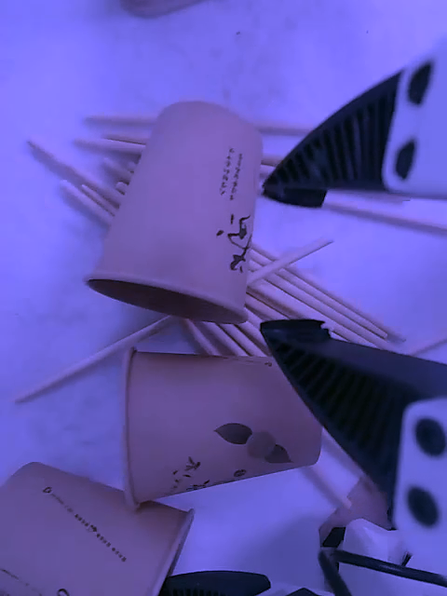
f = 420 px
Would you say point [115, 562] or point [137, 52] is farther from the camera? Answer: Point [137, 52]
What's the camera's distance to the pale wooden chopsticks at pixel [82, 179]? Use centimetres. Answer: Around 23.6 centimeters
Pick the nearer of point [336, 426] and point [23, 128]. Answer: Point [336, 426]
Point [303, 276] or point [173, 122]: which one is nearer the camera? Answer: Point [173, 122]
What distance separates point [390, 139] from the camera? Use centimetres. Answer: Around 8.0 centimeters
